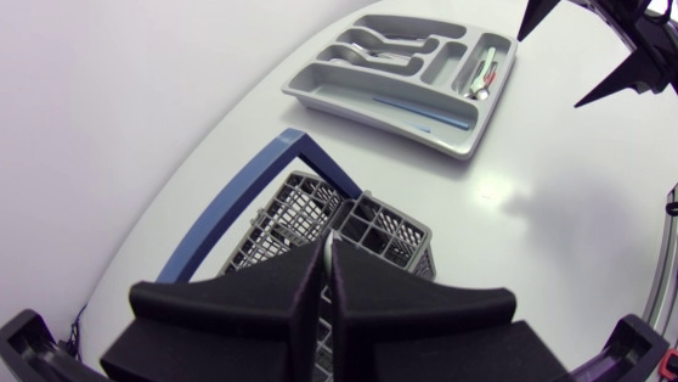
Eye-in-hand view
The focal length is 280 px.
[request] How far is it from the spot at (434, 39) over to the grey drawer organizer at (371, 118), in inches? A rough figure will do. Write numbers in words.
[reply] Eight inches.
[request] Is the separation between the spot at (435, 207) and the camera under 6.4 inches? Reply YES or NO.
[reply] NO.
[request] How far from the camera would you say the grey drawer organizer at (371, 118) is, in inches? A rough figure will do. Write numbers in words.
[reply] Fourteen inches.
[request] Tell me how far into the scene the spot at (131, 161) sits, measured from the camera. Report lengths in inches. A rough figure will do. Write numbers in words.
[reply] Twenty-one inches.
